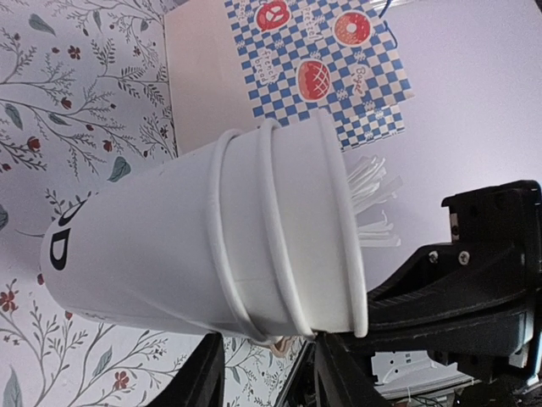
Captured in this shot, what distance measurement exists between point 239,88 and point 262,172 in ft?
0.921

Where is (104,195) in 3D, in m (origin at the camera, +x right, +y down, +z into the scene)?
(-0.070, -0.002, 0.109)

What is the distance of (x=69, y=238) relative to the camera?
0.106m

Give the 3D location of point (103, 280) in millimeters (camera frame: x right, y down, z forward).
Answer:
(-62, 31, 95)

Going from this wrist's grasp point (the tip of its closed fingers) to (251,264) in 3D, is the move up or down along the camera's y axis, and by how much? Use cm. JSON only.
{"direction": "up", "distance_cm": 3.5}

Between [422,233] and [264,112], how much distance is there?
1.645ft

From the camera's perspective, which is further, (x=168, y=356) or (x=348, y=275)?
(x=168, y=356)

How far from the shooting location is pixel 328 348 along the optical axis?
0.080 m

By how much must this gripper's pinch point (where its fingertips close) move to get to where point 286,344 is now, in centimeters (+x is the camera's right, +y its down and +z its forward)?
(2.5, 15.1, 27.4)

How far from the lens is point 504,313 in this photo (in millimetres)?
80

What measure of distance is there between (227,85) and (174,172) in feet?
0.885

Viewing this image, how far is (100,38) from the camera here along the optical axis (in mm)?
241

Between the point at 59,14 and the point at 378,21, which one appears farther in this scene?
the point at 378,21

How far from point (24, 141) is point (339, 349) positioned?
0.739ft

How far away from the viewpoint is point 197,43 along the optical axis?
0.351 metres

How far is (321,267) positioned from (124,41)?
346mm

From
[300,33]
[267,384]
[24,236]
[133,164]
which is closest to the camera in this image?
[24,236]

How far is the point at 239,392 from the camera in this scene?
0.298 metres

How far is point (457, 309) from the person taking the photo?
85 millimetres

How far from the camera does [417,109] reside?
1.977 ft

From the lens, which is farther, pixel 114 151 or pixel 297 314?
pixel 114 151

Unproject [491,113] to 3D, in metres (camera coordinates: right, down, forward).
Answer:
(0.543, -0.209, 0.536)

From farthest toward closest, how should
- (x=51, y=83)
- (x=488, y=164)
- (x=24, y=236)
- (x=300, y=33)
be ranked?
1. (x=488, y=164)
2. (x=300, y=33)
3. (x=51, y=83)
4. (x=24, y=236)

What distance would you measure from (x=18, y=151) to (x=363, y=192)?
0.429 metres

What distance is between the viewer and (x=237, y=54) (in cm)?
33.2

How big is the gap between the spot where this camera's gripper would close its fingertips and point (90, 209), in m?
0.091

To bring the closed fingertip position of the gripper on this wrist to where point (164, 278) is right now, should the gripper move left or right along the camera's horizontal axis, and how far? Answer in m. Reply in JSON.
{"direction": "left", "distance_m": 0.033}
